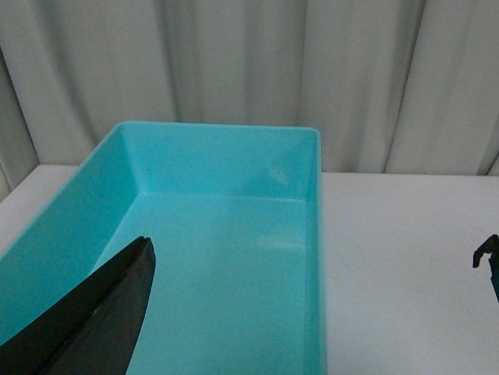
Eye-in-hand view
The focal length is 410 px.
Measured at the fingertips, my distance to the teal bin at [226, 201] is 0.43 m.
